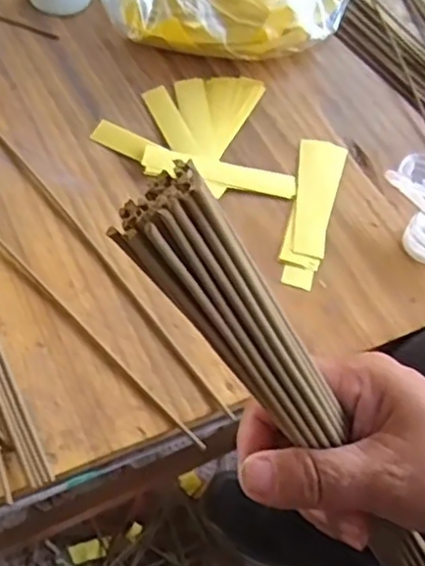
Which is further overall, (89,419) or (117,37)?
(117,37)

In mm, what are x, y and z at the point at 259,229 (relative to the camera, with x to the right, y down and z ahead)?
(32, -38, 469)

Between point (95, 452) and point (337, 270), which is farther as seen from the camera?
point (337, 270)

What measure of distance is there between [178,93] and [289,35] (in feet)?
0.338

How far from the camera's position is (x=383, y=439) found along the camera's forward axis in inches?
9.98

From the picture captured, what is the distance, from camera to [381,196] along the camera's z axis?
0.499m

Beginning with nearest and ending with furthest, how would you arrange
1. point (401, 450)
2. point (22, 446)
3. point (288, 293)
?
1. point (401, 450)
2. point (22, 446)
3. point (288, 293)

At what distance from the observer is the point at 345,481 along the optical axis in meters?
0.246

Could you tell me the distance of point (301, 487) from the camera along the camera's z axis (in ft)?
0.810

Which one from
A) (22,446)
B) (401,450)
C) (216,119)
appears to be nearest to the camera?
(401,450)

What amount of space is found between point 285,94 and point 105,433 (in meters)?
0.323

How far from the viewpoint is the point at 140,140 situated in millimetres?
492

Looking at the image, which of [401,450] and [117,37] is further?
[117,37]

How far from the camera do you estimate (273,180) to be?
1.618 ft

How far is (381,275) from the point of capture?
18.22 inches

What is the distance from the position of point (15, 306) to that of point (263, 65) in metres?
0.301

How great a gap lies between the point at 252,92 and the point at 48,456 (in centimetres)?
33.1

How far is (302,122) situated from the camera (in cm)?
53.2

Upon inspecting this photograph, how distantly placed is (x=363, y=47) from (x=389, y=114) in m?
0.084

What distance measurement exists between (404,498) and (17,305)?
26.1cm

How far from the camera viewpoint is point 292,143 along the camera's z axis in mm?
518

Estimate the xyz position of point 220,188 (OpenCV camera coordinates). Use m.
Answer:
(0.006, -0.070, 0.485)

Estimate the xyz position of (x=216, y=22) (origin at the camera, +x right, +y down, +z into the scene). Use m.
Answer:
(0.004, -0.213, 0.534)
